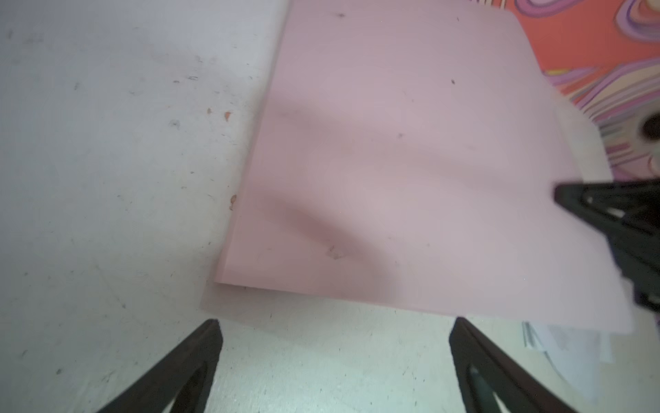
Prompt: Which one is closer up, the spot at pixel (188, 243) or the spot at pixel (374, 105)?
Response: spot at pixel (188, 243)

Prompt: Depth estimate for the spot at pixel (161, 44), please. Use cm. Number only.
Response: 17

Prompt: Figure out whether the spot at pixel (514, 138) or the spot at pixel (228, 393) is nearer the camera.
Response: spot at pixel (228, 393)

